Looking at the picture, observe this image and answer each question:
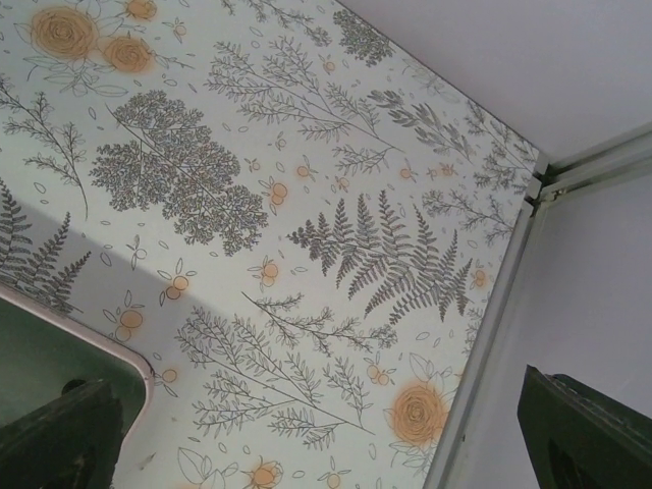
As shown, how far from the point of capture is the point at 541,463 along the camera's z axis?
0.297 ft

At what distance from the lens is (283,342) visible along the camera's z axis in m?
0.301

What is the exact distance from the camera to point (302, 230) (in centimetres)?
32.2

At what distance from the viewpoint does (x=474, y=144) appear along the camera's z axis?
1.287ft

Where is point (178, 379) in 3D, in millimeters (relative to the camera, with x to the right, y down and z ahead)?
(-93, 85, 274)

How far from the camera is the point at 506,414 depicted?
1.095 ft

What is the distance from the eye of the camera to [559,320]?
0.345m

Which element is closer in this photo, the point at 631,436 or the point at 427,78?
the point at 631,436

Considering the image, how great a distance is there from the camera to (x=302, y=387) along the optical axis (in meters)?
0.300

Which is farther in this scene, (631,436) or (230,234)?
(230,234)

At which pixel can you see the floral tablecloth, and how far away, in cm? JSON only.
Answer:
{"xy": [224, 204], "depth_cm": 30.6}

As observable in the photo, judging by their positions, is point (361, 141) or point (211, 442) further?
point (361, 141)

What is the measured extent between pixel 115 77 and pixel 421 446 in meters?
0.340

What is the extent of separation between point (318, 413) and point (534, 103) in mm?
313

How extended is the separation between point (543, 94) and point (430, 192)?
0.126 metres

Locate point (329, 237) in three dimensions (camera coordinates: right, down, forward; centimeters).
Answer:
(0.3, -0.5, 32.8)

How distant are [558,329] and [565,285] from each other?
40 mm

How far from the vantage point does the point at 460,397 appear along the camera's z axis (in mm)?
340
